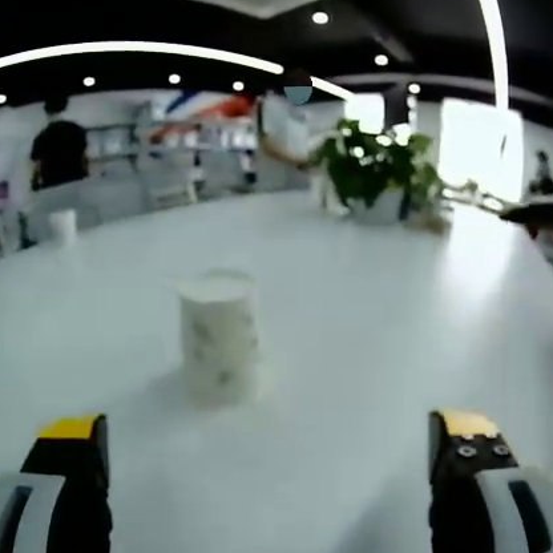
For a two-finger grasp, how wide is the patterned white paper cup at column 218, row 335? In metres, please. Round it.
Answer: 0.05 metres
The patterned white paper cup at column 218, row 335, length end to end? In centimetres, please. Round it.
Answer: 10 centimetres
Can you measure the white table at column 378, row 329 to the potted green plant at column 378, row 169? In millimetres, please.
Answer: 525 millimetres
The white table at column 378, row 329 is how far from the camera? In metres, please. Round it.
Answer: 0.28 metres
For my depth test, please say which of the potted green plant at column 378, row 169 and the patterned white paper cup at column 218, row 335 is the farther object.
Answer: The potted green plant
